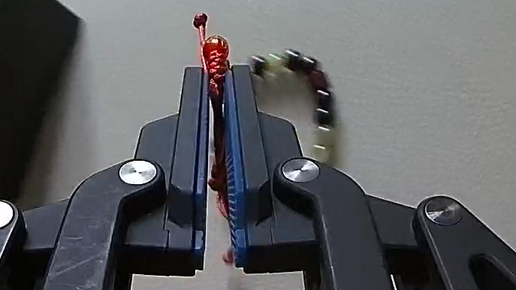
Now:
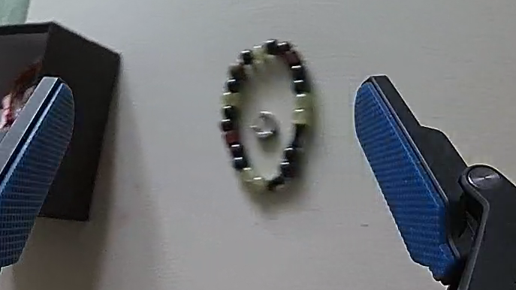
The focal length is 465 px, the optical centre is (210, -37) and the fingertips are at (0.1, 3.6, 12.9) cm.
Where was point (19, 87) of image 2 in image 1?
out of view
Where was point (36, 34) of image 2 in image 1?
out of view
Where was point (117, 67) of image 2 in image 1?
[75, 35]
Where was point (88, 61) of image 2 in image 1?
[42, 21]
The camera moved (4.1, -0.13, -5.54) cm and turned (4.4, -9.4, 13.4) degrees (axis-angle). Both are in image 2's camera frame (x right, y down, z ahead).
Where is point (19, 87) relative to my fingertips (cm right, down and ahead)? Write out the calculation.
Match in image 1: out of view, so can't triangulate
Depth by eye: about 29.7 cm
Right of the camera: about -13.4 cm
Down from the camera: about 8.7 cm
From the fingertips = (right, down, depth) - fingertips = (-13.4, 8.7, 29.7) - (0.1, 3.6, 12.9) = (-13.5, 5.1, 16.8) cm
Would closing now pinch that exact spot? no
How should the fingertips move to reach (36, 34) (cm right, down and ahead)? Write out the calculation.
Match in image 1: out of view, so can't triangulate
Depth by eye: about 28.5 cm
Right of the camera: about -11.3 cm
Down from the camera: about 4.6 cm
From the fingertips = (right, down, depth) - fingertips = (-11.3, 4.6, 28.5) - (0.1, 3.6, 12.9) = (-11.4, 1.0, 15.6) cm
Would closing now pinch that exact spot? no
